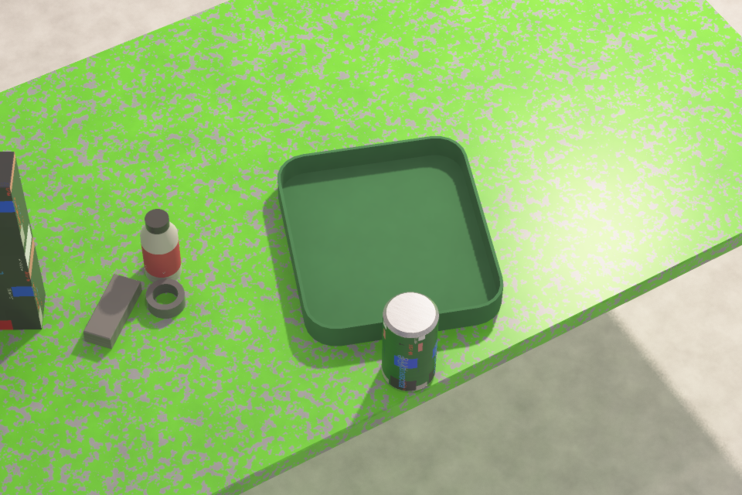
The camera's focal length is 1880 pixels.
Say how far the can @ <410, 341> is from the block @ <112, 311>. Use m. Tell me briefly. Just about 0.39 m.
If you stretched a string from the point at <76, 446> straight to the tray @ <387, 237>, how long would it be in m? Tell me briefly. 0.49 m
What's the z-distance of the tray @ <387, 237> from the camera in m? Tell me briefly. The tray @ <387, 237> sits about 2.42 m away.
Compute the depth of the can @ <410, 341> in camera coordinates. Use m. Tell me briefly. Its depth is about 2.19 m.
Tell me the distance from the viewpoint to the block @ <112, 311>. Use m. Tell me briefly. Close to 2.32 m.
How far does the point at <489, 281> lie from the point of view of this shot in m? Tell me briefly. It's roughly 2.38 m from the lens.
What's the camera depth reading for the point at <356, 256> in m? Tell me briefly. Maybe 2.40 m.
